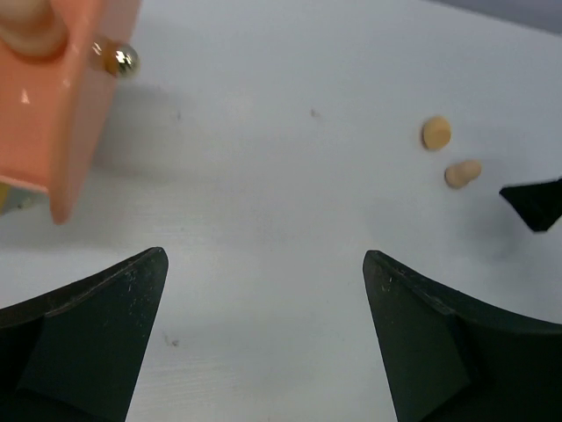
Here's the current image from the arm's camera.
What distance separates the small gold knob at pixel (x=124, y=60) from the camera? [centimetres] 20.9 cm
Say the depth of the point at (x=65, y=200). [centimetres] 20.4 cm
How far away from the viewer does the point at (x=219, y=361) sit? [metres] 0.396 m
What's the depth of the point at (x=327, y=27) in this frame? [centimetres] 53.0 cm
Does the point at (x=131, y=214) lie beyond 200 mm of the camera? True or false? True
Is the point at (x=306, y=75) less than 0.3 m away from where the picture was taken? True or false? False
